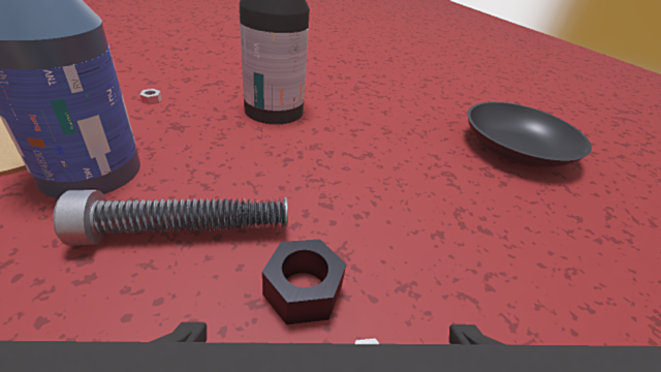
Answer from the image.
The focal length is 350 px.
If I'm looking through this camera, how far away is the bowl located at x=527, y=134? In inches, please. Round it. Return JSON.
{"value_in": 15}
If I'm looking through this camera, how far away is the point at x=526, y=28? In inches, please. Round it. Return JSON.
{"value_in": 32}
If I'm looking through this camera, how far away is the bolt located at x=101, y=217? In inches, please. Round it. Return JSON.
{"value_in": 8}
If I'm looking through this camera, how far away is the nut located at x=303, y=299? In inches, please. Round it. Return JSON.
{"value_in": 7}
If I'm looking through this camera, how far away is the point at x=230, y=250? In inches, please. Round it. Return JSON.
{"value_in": 8}
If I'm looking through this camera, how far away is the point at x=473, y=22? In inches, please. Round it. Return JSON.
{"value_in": 31}
